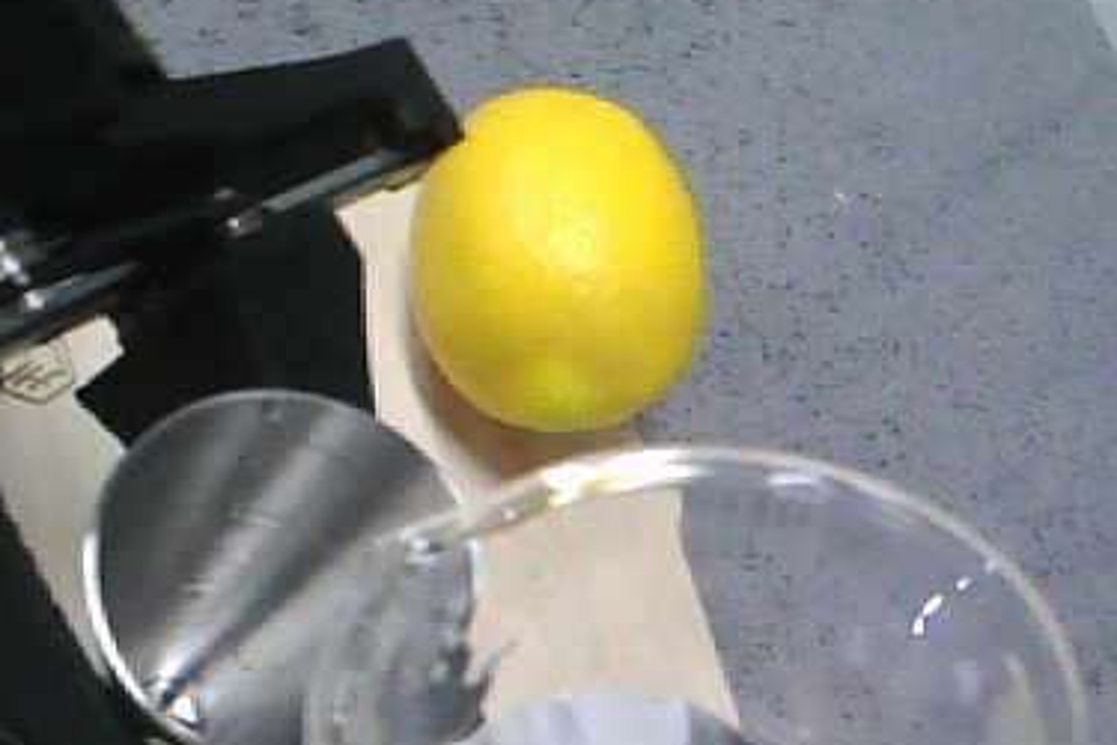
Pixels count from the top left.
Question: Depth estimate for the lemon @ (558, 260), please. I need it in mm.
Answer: About 294 millimeters.

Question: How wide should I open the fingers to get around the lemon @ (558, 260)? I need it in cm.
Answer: Just about 6.3 centimeters.

